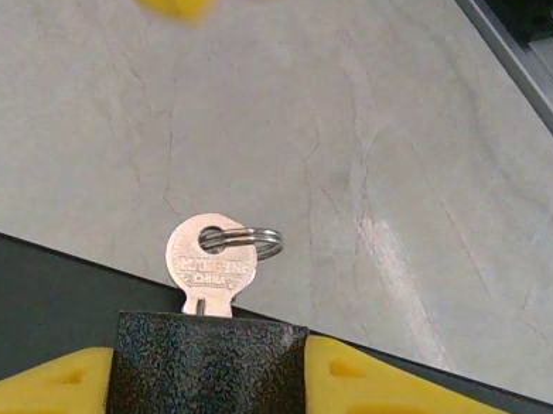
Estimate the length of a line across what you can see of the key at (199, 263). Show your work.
Real span ≈ 1.6 cm
Opposite edges: (167, 261), (257, 268)
Apparent span = √((257 - 167)² + (268 - 261)²) = 90 px
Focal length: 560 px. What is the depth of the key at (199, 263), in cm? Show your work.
Distance from the camera = focal length × real span / apparent span = 560 × 1.6 / 90 = 10.0 cm
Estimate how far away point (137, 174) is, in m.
0.328
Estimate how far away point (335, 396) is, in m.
0.072
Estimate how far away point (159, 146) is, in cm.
33.9
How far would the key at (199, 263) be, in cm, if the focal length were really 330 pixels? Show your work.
Distance from the camera = focal length × real span / apparent span = 330 × 1.6 / 90 = 5.9 cm
